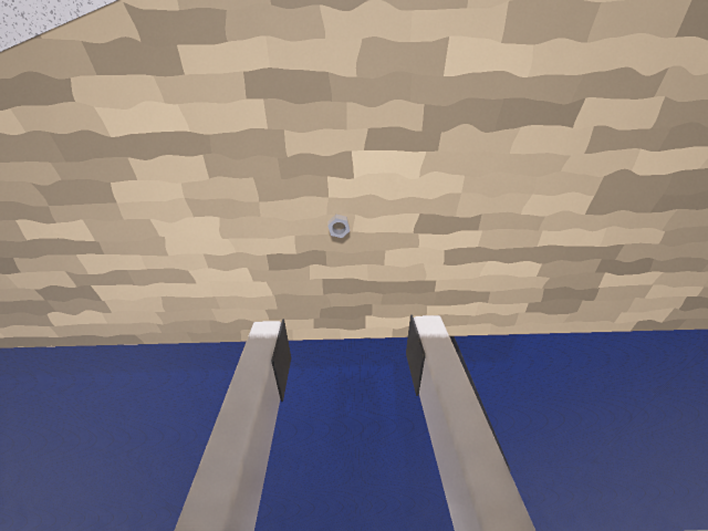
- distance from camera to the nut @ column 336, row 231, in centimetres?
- 18.9 centimetres
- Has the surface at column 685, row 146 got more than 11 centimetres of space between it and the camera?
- yes
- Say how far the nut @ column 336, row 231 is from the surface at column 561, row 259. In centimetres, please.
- 16.7 centimetres
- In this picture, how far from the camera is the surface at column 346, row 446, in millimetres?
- 1917 millimetres
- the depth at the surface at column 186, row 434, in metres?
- 1.771 metres
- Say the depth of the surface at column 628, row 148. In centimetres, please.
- 16.8 centimetres
